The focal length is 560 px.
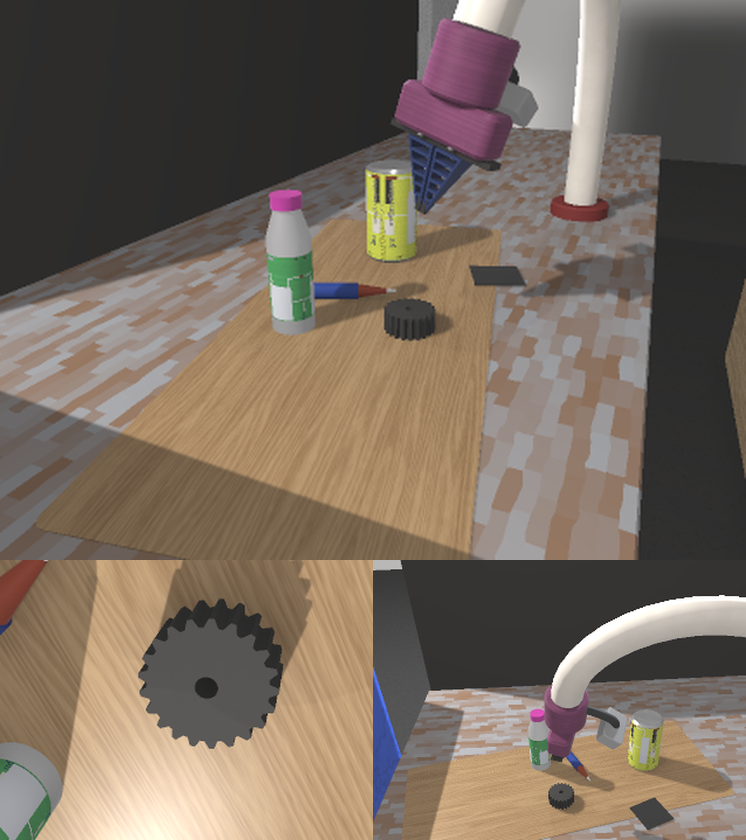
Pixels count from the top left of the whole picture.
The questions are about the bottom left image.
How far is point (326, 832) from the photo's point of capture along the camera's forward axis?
251 mm

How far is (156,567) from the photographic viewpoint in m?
0.21

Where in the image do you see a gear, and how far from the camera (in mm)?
(218,659), 200 mm

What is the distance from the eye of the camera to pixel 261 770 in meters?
0.24

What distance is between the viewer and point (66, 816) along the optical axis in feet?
0.92

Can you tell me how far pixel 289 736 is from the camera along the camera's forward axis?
23.4 cm
